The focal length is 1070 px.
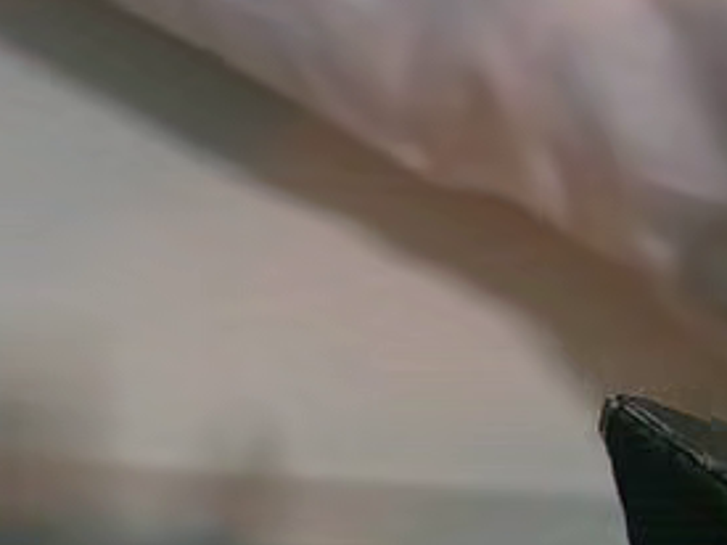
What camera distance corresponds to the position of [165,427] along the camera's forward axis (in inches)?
12.16

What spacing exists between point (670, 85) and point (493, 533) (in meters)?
0.145

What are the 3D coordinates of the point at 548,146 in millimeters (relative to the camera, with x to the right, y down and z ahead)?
(35, -24, 215)

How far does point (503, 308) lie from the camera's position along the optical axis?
0.305m

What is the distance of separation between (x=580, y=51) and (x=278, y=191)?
13.9 centimetres

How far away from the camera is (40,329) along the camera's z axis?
12.62 inches

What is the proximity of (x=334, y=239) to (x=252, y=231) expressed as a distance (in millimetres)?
25

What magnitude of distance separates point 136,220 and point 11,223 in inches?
1.66

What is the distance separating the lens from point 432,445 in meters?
0.299

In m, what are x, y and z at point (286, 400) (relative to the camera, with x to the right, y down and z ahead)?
(-0.023, 0.037, 0.307)

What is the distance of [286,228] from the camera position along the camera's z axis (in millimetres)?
320

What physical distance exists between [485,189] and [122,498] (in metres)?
0.149

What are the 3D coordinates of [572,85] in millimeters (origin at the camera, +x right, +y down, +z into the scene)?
(37, -34, 206)

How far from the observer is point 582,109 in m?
0.207

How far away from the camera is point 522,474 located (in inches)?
11.60

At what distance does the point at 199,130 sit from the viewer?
0.332m

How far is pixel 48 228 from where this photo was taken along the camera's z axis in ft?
1.082

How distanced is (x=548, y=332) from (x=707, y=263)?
0.089 m
